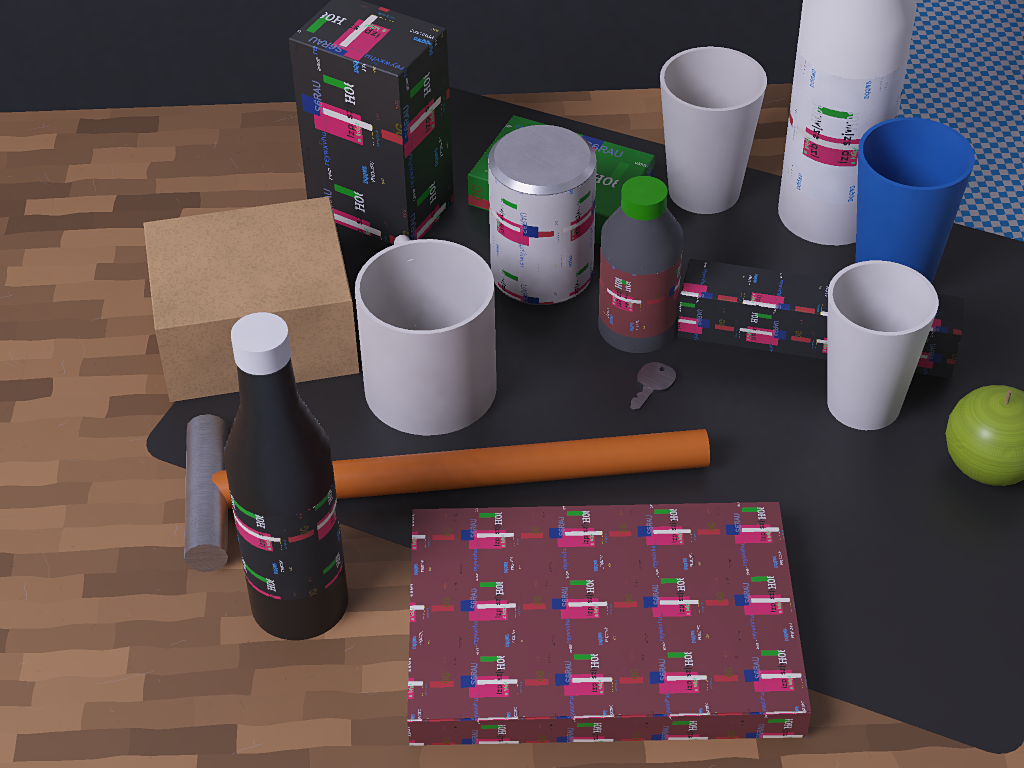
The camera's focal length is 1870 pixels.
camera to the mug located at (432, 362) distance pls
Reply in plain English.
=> Looking through the camera, the mug located at (432, 362) is about 120 centimeters away.
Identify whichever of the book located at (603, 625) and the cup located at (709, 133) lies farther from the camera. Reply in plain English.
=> In terms of distance to the camera, between the book located at (603, 625) and the cup located at (709, 133) the larger belongs to the cup.
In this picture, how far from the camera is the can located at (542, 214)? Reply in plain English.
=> The can located at (542, 214) lies at roughly 126 centimeters from the camera.
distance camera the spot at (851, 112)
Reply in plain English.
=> In camera coordinates, the spot at (851, 112) has a depth of 128 centimeters.
